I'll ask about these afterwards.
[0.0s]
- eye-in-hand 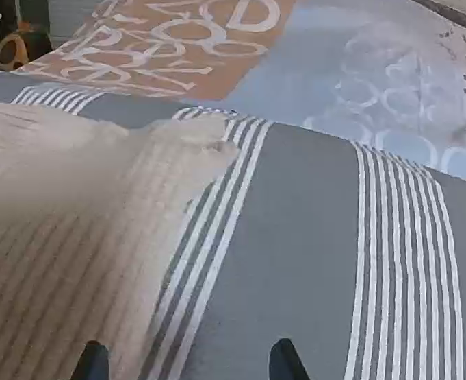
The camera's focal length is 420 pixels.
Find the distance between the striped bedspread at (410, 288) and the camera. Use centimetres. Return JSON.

{"answer_cm": 27.2}

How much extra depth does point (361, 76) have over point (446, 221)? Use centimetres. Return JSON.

{"answer_cm": 53.5}

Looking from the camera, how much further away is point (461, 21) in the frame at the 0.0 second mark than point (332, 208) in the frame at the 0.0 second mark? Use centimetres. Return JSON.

{"answer_cm": 134.3}

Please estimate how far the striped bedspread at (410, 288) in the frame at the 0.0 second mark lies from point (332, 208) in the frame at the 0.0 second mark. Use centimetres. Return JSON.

{"answer_cm": 8.7}

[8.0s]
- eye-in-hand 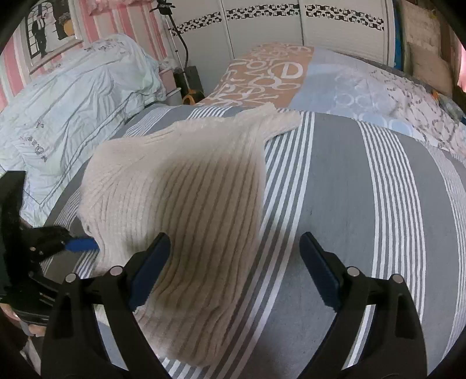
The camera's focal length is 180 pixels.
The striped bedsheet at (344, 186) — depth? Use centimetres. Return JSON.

{"answer_cm": 18.5}

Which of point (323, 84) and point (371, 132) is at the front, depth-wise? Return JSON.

{"answer": "point (371, 132)"}

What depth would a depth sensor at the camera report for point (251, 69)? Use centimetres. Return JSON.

{"answer_cm": 99.9}

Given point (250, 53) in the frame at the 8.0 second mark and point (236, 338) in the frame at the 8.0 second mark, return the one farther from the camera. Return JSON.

{"answer": "point (250, 53) in the frame at the 8.0 second mark"}

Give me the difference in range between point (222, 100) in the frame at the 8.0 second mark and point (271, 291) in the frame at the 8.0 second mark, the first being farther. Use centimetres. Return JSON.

{"answer_cm": 71.8}

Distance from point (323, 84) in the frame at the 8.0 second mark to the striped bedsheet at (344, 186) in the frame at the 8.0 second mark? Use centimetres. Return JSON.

{"answer_cm": 80.1}

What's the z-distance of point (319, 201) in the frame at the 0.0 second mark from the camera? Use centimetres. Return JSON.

{"answer_cm": 32.8}

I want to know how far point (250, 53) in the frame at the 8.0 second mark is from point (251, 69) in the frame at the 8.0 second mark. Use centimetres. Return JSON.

{"answer_cm": 35.9}

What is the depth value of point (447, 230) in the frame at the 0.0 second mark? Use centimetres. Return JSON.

{"answer_cm": 32.2}

